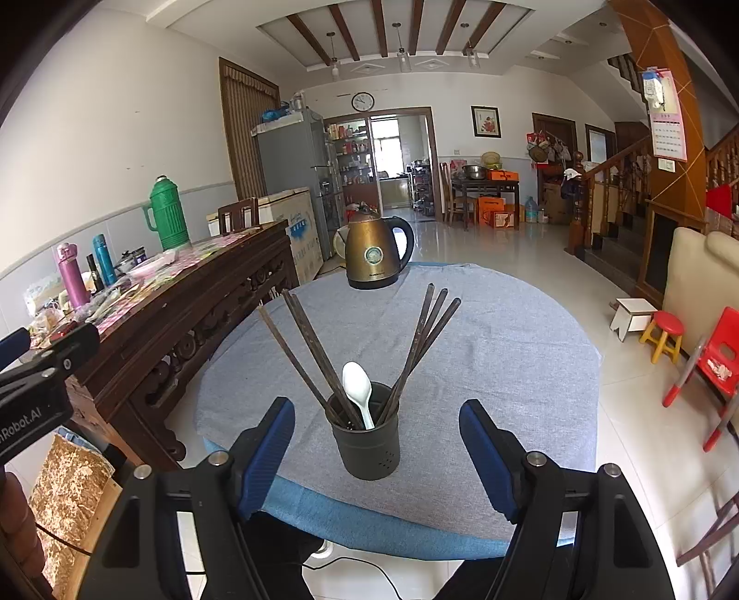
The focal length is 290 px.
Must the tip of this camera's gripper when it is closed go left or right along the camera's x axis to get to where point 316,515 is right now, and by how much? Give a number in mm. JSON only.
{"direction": "left", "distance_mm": 71}

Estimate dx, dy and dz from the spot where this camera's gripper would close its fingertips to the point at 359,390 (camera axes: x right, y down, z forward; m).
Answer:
(-0.019, 0.039, 0.196)

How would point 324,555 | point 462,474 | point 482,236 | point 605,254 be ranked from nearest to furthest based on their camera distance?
point 462,474, point 324,555, point 605,254, point 482,236

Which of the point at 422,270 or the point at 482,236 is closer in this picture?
the point at 422,270

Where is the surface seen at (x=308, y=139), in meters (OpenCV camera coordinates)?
(-0.723, -2.031, 2.547)

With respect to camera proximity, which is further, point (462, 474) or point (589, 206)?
point (589, 206)

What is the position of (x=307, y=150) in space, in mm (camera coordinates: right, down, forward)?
(-737, -1922, 2619)

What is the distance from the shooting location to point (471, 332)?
578mm

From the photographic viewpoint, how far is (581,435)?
310mm

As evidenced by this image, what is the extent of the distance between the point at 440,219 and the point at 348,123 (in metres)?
2.337

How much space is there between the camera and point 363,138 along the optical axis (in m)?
4.088

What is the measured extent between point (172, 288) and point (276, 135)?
9.640ft

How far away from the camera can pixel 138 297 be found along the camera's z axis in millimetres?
482

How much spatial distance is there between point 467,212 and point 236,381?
436.3 centimetres

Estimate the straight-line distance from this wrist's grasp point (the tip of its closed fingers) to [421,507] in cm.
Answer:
23.5

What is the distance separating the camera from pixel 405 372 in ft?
0.918

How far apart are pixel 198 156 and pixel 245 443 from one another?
256.0 centimetres

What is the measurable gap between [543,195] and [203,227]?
509.8cm

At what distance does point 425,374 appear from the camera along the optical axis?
48.9 cm

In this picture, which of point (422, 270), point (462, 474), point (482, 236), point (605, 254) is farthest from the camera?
point (482, 236)

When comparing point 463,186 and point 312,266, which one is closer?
point 312,266

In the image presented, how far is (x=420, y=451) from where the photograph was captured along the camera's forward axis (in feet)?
1.159

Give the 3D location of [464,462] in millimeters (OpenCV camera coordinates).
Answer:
(116, 178, 325)

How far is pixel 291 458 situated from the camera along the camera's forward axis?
1.183 feet

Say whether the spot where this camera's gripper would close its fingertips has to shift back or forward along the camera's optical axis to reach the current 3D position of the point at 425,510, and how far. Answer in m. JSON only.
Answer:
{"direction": "forward", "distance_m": 0.143}

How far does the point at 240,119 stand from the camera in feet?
7.199

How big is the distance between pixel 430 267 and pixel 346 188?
4.151 metres
